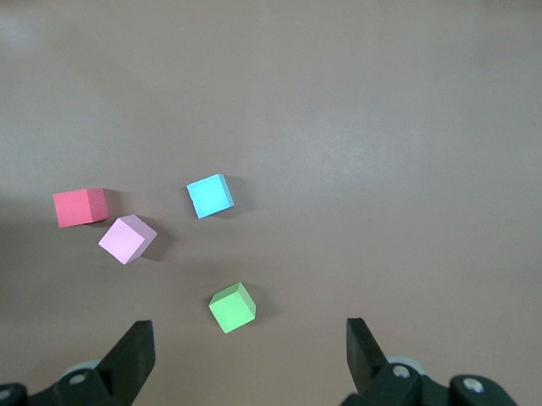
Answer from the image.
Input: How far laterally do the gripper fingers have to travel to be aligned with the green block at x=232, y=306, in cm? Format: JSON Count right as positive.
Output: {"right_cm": -5.7}
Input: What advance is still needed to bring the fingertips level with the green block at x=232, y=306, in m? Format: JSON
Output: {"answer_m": 0.394}
